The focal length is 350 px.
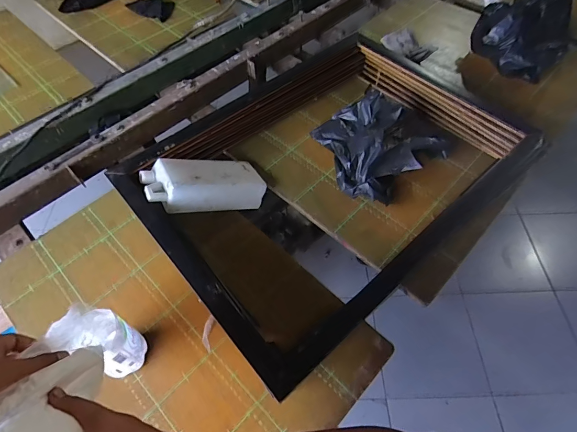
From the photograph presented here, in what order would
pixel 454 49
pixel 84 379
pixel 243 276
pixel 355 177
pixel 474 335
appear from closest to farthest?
pixel 84 379, pixel 243 276, pixel 355 177, pixel 454 49, pixel 474 335

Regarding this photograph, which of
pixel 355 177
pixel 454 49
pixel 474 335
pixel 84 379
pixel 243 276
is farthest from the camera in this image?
pixel 474 335

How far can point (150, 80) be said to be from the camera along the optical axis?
2.832ft

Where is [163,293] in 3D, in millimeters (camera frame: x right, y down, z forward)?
(-211, 130, 583)

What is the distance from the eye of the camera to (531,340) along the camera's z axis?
1389mm

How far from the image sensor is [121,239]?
0.646 m

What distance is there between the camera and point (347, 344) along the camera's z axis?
0.528 meters

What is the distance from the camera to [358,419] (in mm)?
1257

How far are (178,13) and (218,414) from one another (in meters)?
1.096

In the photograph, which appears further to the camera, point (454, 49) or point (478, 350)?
point (478, 350)

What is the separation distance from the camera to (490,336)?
1.443 m

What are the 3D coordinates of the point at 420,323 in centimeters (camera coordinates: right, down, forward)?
(61.1, 49.8, 159.9)

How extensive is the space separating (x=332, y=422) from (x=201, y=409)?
185 millimetres

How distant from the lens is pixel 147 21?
1.044 metres

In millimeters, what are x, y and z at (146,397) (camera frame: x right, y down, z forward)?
(-205, 263, 500)

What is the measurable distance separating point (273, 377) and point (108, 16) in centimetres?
117.2

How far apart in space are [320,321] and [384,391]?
38.05 inches

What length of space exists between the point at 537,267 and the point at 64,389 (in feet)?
6.570

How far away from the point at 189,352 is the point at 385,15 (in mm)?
1068

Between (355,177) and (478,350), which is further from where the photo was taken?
(478,350)

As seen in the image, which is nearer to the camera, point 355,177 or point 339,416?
point 339,416

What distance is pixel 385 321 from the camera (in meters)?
1.685

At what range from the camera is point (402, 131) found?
71.1 centimetres
